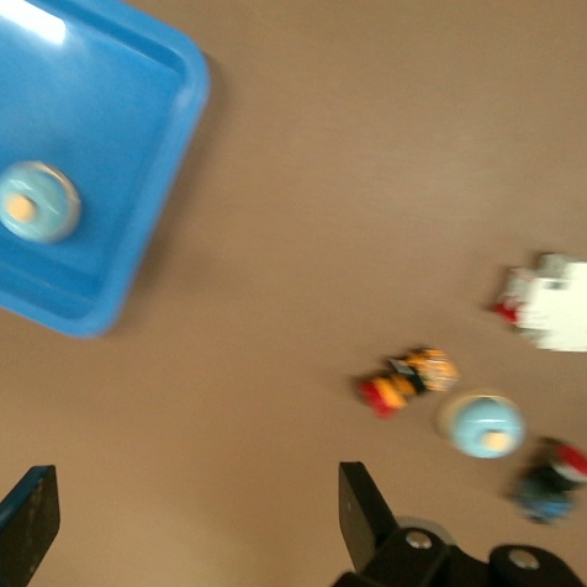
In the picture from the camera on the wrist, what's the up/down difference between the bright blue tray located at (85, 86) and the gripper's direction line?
20.5 cm up

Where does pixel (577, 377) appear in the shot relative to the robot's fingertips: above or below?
above

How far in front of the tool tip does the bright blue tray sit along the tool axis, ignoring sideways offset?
25.0 cm

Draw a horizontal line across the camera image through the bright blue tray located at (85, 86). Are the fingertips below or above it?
below

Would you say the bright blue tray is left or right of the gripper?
left

